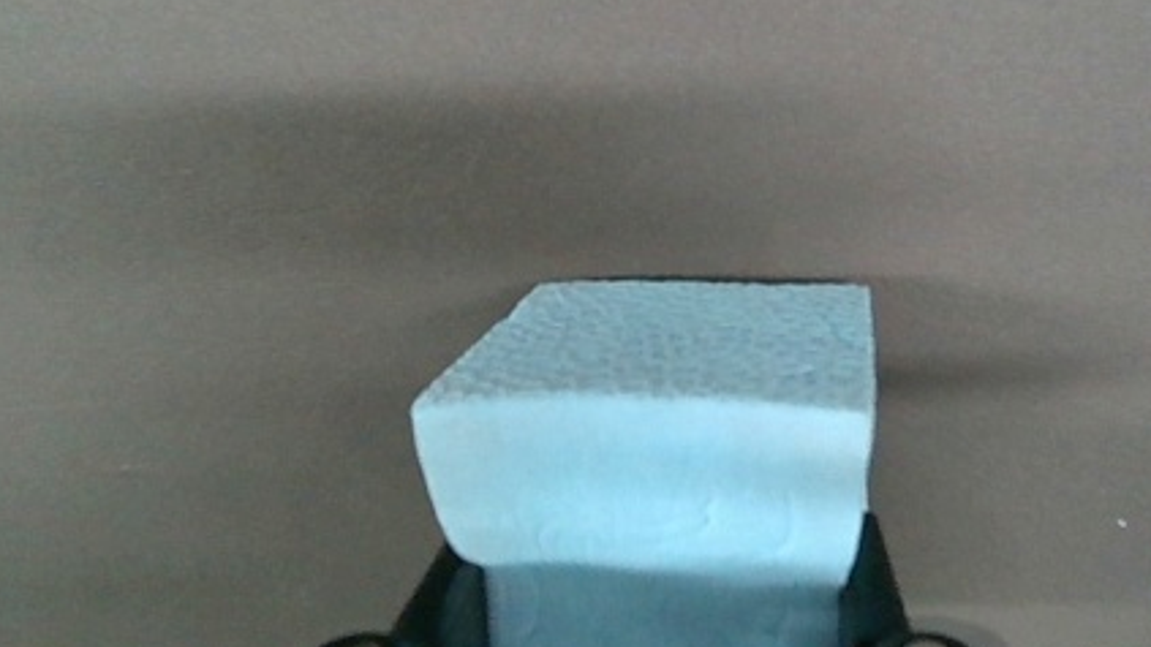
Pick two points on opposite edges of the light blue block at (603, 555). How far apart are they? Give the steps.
Actual size ≈ 5.1 cm
Opposite edges: (460, 552), (849, 562)
Size in pixels = √((849 - 460)² + (562 - 552)²) = 389 px
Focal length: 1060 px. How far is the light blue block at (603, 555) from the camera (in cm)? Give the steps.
Depth = focal length × actual size / size in pixels = 1060 × 5.1 / 389 = 13.9 cm
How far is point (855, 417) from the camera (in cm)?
12.8
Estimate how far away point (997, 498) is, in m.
0.205
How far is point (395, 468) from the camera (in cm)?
20.7
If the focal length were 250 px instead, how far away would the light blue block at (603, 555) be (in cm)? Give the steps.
Depth = focal length × actual size / size in pixels = 250 × 5.1 / 389 = 3.3 cm
